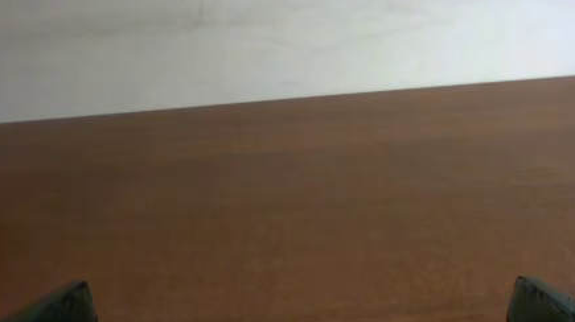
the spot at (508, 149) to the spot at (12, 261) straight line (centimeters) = 50.0
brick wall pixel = Brick wall not found.
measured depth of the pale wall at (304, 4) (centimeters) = 56.5
